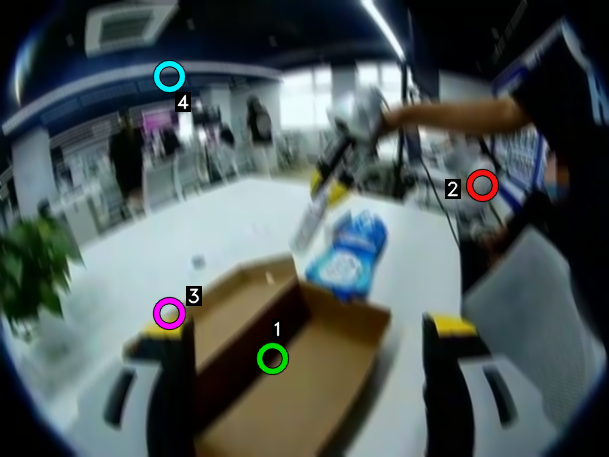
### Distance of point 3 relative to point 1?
24 cm

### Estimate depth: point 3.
34 cm

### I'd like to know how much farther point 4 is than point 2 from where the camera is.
217 cm

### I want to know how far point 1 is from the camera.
27 cm

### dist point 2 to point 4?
611 cm

